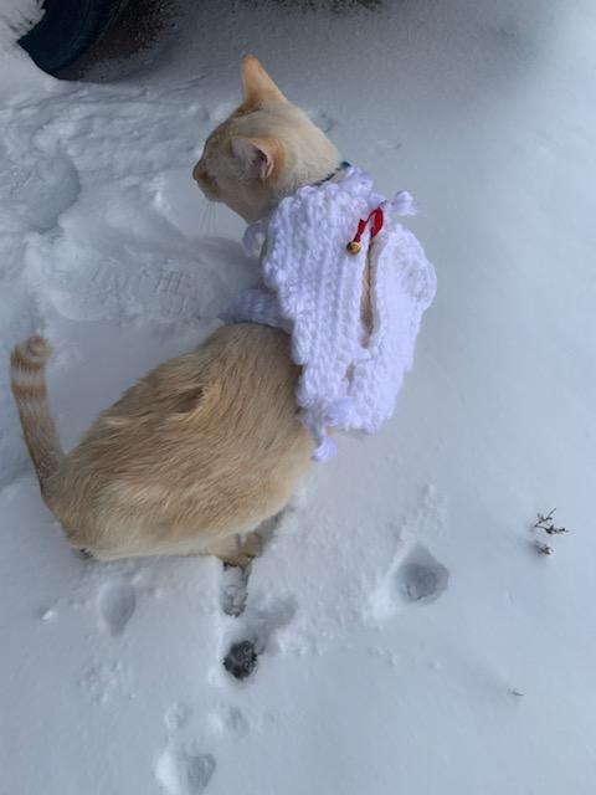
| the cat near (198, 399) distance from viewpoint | 0.731 metres. |
